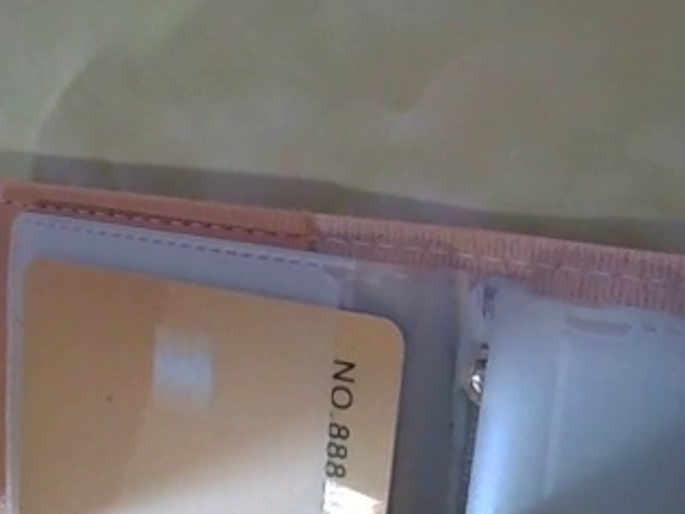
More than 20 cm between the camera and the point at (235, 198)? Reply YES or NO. NO
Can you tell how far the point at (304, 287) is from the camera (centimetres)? Somewhere near 10.0 cm.
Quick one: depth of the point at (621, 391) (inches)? Depth: 3.3 in.
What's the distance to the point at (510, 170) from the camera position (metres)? About 0.092 m from the camera.
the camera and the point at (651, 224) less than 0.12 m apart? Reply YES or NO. YES
